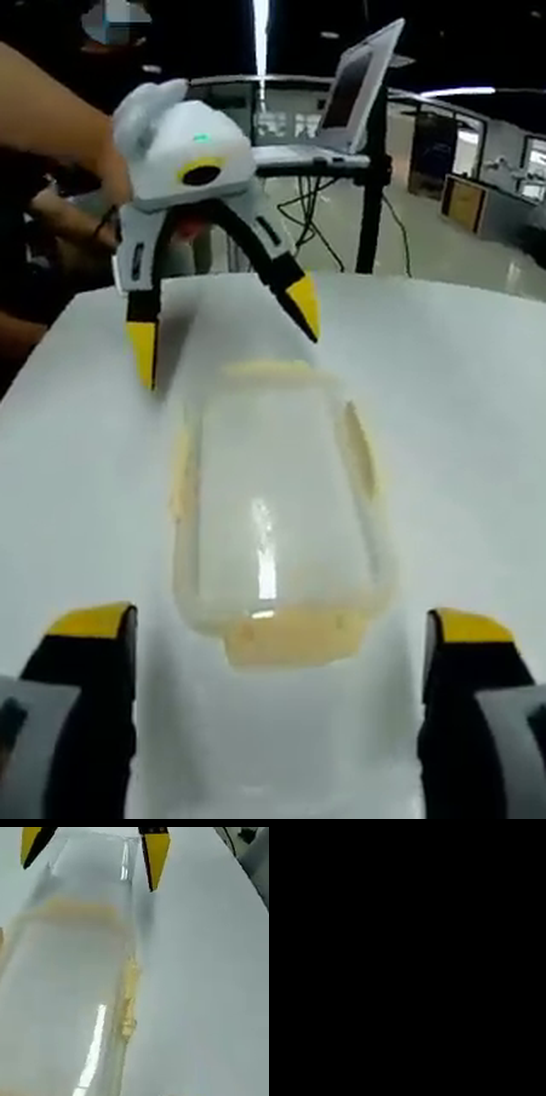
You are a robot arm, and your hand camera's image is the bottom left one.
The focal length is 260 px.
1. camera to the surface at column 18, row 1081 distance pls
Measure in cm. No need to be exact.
13 cm
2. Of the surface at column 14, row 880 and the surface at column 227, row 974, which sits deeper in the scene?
the surface at column 14, row 880
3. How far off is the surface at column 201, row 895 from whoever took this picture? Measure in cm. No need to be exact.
32 cm
